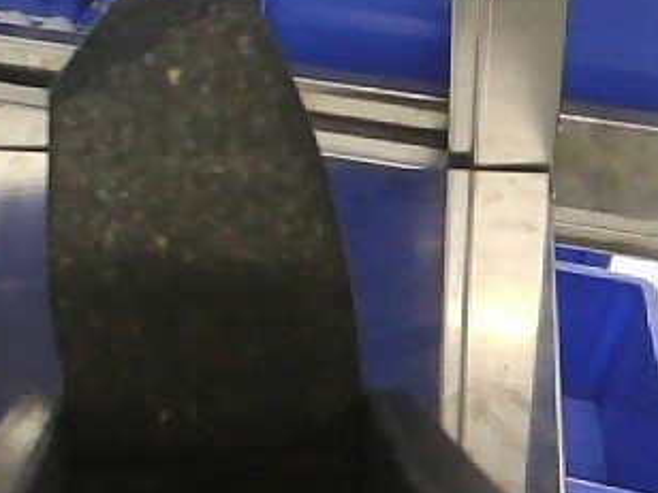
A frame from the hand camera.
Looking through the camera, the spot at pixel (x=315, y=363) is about 4 inches away.
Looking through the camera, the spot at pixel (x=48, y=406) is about 4 inches away.
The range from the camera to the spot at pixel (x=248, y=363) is 4 inches.
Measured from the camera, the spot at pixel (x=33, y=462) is 4 inches away.
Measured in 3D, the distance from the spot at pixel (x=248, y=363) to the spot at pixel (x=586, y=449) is 47 inches.
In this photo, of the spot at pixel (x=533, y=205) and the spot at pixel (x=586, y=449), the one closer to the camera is the spot at pixel (x=533, y=205).
